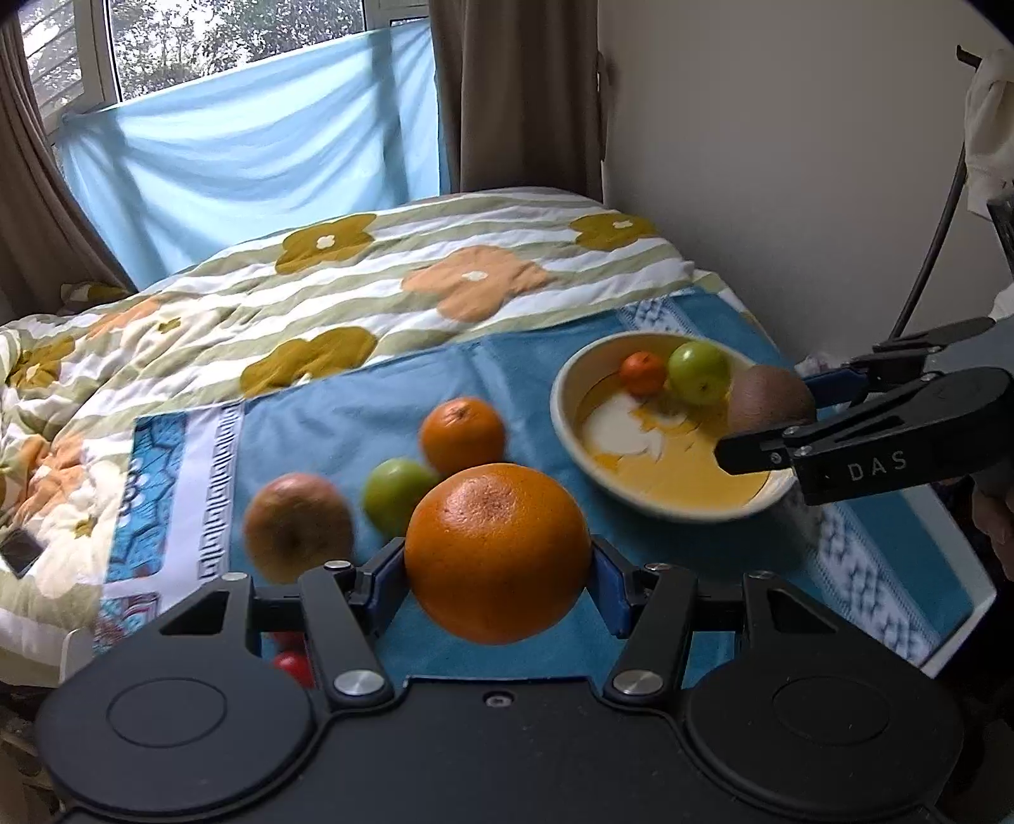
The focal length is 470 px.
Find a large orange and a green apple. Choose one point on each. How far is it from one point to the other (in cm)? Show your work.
Large orange: at (498, 544), depth ~ 11.9 cm
Green apple: at (396, 487), depth ~ 28.5 cm
Offset across the image ~ 6.3 cm
Depth offset = 28.5 - 11.9 = 16.6 cm
Straight-line distance = sqrt(offset across the image**2 + depth offset**2) = sqrt(6.3**2 + 16.6**2) = 17.8 cm
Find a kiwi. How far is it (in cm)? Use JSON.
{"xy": [765, 396], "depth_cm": 19.0}
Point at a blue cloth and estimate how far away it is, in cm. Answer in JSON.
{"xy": [184, 173], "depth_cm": 111.1}
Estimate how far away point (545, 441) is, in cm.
36.2
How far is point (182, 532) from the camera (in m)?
0.31
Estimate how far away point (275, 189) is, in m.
1.29
